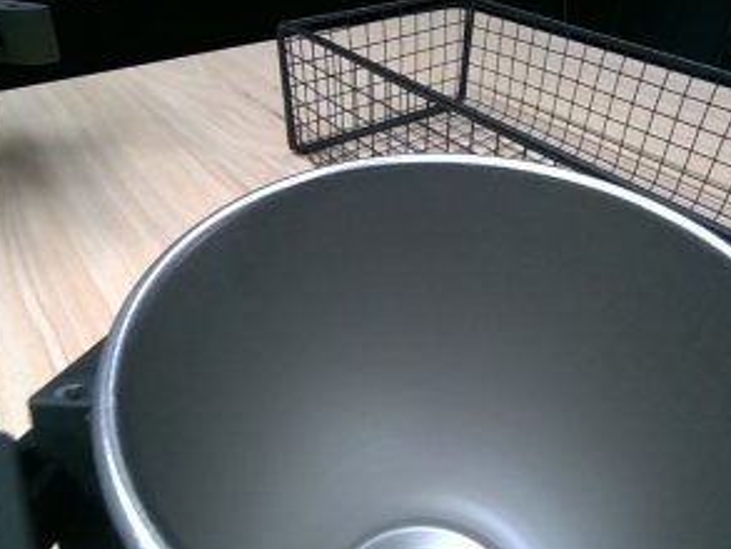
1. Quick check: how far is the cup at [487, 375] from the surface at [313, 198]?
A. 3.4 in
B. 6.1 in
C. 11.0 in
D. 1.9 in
D
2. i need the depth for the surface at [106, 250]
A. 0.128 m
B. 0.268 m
B
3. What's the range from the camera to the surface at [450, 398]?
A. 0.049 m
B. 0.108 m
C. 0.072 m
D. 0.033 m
B
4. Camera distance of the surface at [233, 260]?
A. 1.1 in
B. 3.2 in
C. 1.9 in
B
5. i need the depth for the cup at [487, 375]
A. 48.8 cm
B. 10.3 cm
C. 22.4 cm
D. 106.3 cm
B
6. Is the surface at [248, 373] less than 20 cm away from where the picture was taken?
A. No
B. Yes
B
